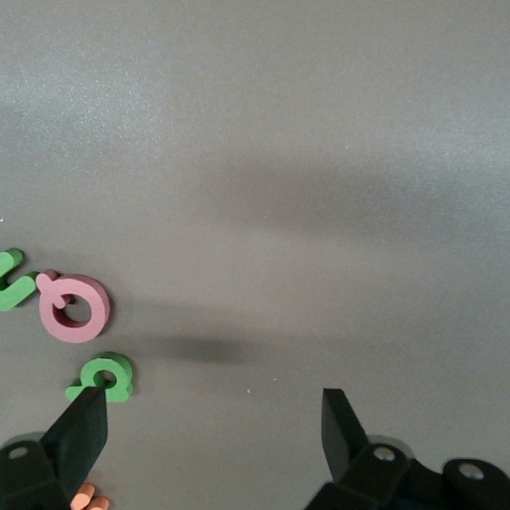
What movement along the gripper's own three axes takes its tips to the pink letter near [73, 308]? No need to be exact. In the end effector's own frame, reaching the pink letter near [73, 308] takes a move of 7 cm left, 3 cm up and 4 cm forward.
